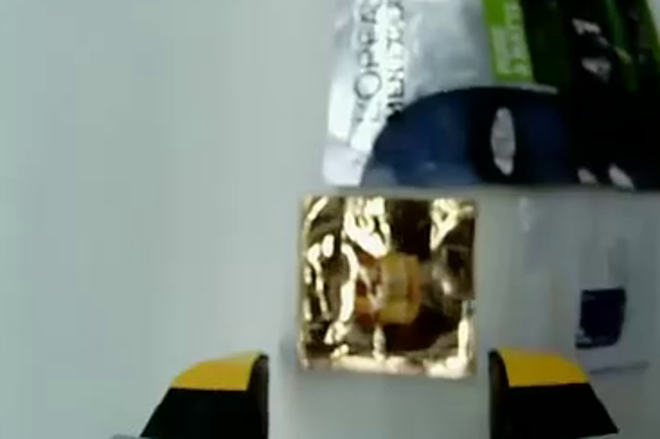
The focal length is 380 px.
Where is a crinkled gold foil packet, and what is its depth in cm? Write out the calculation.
Pixel: (387, 261)
Edges: (386, 373), (391, 199)
Apparent size = sqrt((391 - 386)**2 + (373 - 199)**2) = 174 px
Real size ~ 6.3 cm
Distance from the camera = focal length * real size / apparent size = 380 * 6.3 / 174 = 13.8 cm
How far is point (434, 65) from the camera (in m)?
0.143
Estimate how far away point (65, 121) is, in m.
0.168
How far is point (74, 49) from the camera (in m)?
0.181
